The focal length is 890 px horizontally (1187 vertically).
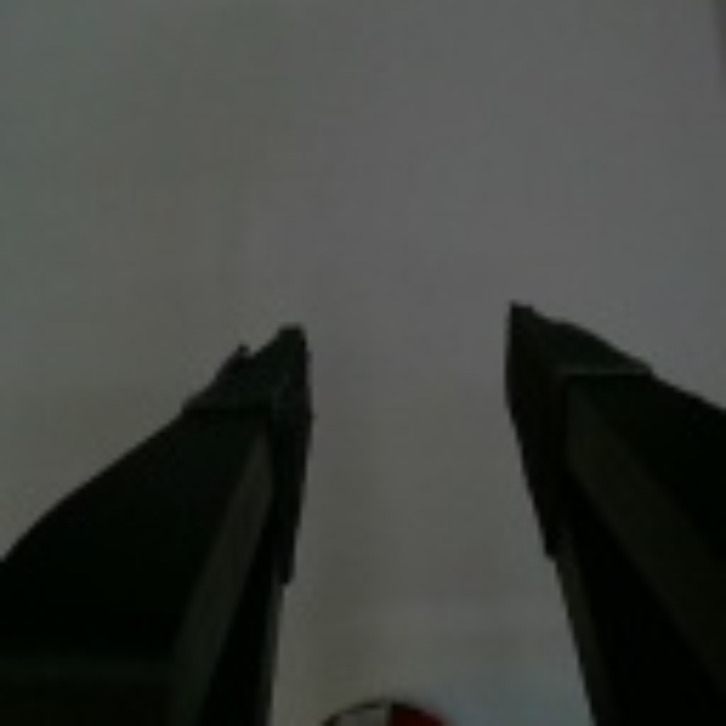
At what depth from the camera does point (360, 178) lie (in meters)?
0.250

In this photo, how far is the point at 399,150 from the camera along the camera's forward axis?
251 millimetres

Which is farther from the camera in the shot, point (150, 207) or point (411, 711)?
point (150, 207)

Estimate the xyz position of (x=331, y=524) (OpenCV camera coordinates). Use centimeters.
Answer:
(-0.8, 3.1, 23.4)

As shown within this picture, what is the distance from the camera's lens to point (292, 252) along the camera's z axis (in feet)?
0.813

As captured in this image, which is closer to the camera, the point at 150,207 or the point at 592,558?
the point at 592,558

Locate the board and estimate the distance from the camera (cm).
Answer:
(207, 269), 24.9 cm

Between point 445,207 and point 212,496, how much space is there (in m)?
0.165

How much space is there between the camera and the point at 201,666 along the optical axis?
0.081 metres

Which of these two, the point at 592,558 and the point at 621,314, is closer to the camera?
the point at 592,558

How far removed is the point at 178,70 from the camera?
261 millimetres

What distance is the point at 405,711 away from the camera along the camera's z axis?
20.4 centimetres

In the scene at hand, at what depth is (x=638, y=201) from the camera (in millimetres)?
243

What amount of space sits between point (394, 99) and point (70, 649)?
0.650 feet

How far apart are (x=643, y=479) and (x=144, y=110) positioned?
0.660 ft

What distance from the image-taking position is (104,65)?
26.3cm

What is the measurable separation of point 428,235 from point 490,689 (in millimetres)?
90

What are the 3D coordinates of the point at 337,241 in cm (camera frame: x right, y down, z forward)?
(-0.7, -2.6, 24.8)
